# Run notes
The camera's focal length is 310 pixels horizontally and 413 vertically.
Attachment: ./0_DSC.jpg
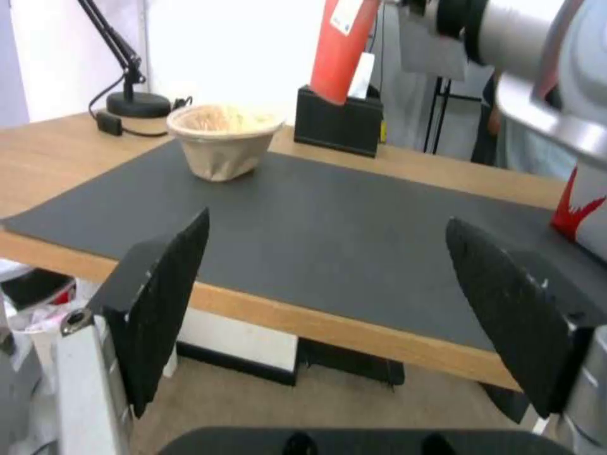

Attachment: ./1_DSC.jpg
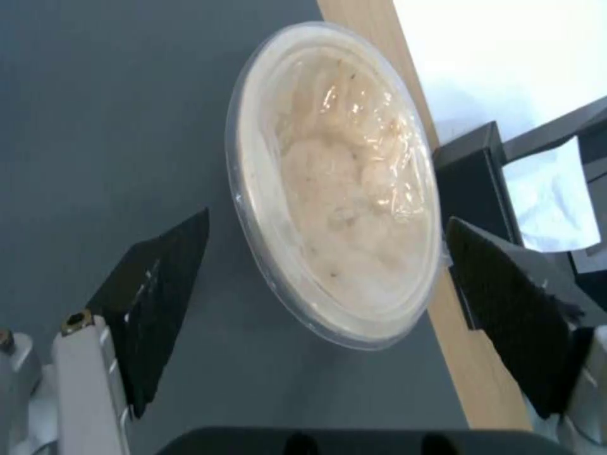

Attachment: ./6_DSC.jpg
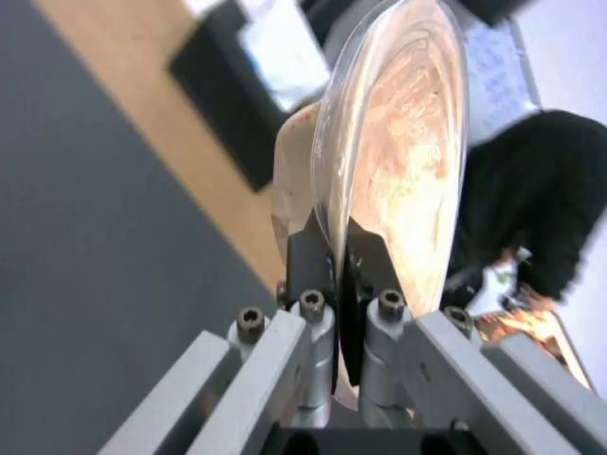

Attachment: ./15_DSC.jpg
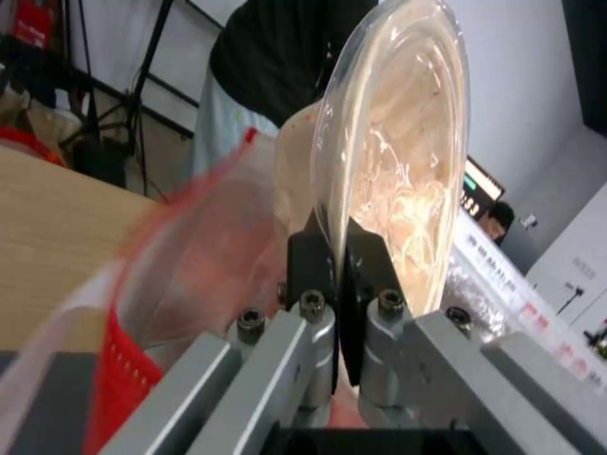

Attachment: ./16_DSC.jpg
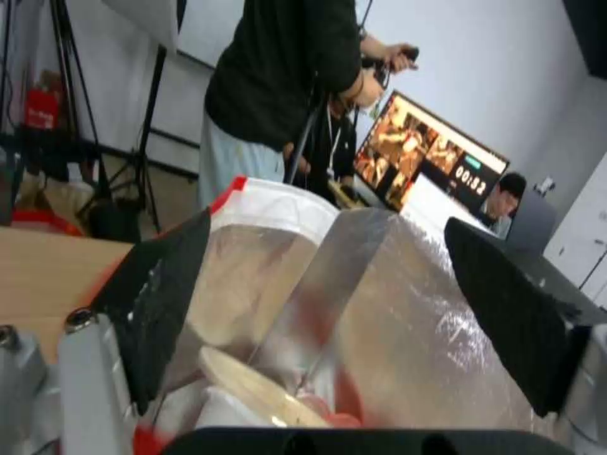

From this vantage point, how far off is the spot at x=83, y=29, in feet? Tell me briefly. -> 7.0 ft or so.
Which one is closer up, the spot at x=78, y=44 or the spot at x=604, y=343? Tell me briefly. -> The spot at x=604, y=343, I think.
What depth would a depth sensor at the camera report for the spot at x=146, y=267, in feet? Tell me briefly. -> It's roughly 0.3 ft from the lens.
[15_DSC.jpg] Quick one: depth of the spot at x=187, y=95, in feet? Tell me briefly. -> Estimated at 8.3 ft.
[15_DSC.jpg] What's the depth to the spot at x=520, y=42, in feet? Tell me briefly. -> Depth: 11.1 ft.
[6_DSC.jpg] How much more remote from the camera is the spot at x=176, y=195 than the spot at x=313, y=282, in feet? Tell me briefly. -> Estimated 0.9 ft.
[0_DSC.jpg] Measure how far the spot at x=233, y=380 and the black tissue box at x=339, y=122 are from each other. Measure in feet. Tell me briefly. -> About 3.0 ft, straight-line.
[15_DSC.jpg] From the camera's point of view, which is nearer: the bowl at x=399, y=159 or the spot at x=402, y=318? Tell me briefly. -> the spot at x=402, y=318
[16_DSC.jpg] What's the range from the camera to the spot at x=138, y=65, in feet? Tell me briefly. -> Approximately 7.8 ft.
